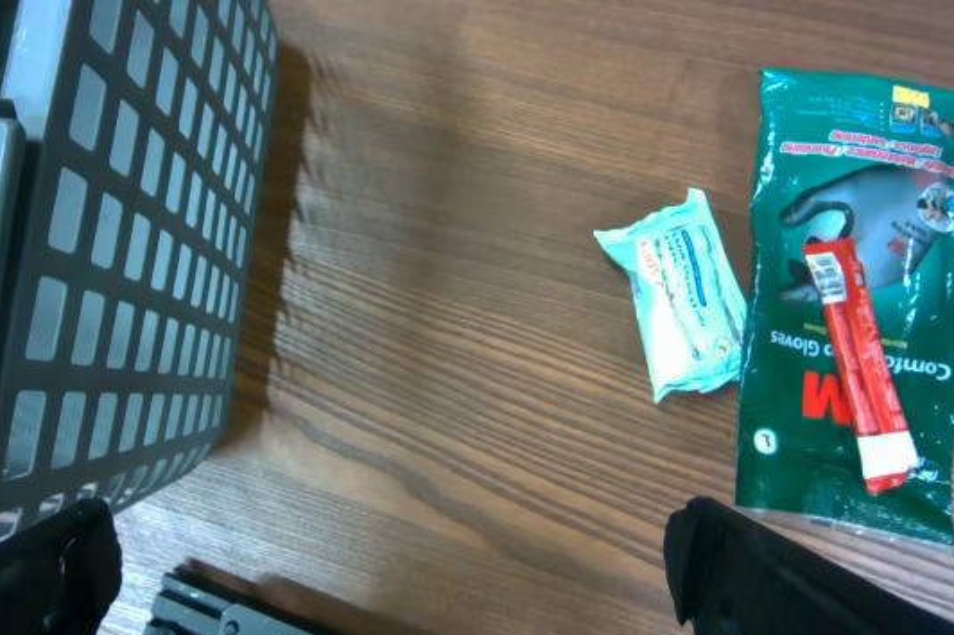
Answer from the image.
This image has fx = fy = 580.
whats the distance gripper tips -> the small teal packet at [669, 253]
Options: 0.222 metres | 0.325 metres
Answer:
0.325 metres
How much space is there between your fingertips and the red stick packet at [888, 451]?
Options: 0.222 metres | 0.073 metres | 0.127 metres | 0.385 metres
Answer:
0.385 metres
